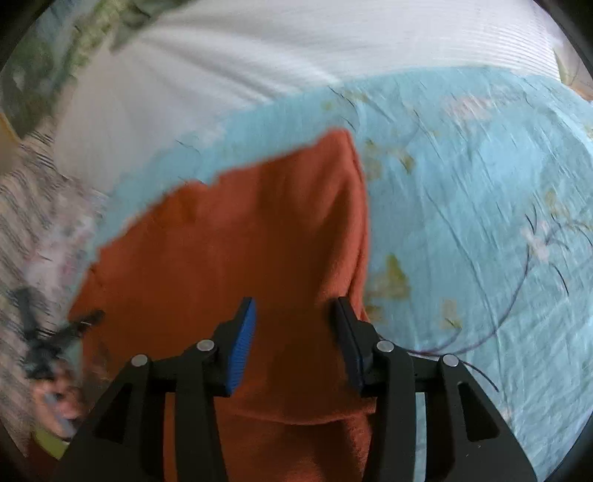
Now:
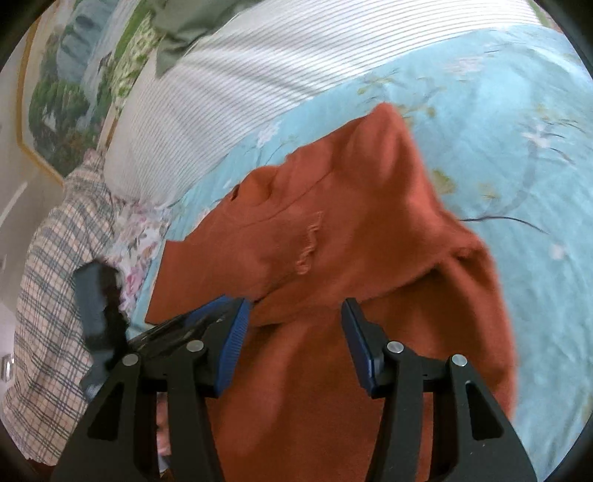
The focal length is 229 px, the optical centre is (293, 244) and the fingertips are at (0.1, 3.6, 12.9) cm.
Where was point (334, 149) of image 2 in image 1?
[268, 181]
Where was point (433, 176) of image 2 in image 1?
[383, 264]
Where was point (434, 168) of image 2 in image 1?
[390, 252]
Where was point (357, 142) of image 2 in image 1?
[289, 180]
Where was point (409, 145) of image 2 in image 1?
[354, 205]
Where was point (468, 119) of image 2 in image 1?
[457, 189]
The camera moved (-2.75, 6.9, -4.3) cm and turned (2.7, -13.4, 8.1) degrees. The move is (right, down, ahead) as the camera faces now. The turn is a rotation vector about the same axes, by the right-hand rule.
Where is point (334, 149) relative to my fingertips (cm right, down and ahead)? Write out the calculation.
In image 1: (268, 181)
Lens distortion: too large to triangulate
Depth ~ 25.5 cm
Right of the camera ~ 4.9 cm
Down from the camera ~ -11.4 cm
From the fingertips = (right, down, depth) - fingertips = (4.9, -11.4, 25.5) - (0.1, 3.6, 12.9) = (4.8, -15.0, 12.6) cm
Would the fingertips close on that exact spot? no
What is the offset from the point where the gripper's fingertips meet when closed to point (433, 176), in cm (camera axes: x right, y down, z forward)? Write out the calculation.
In image 1: (383, 264)
Lens distortion: too large to triangulate
Depth ~ 16.5 cm
Right of the camera ~ 12.1 cm
Down from the camera ~ -5.9 cm
From the fingertips = (right, down, depth) - fingertips = (12.1, -5.9, 16.5) - (0.1, 3.6, 12.9) = (12.0, -9.5, 3.6) cm
Would the fingertips close on that exact spot? no
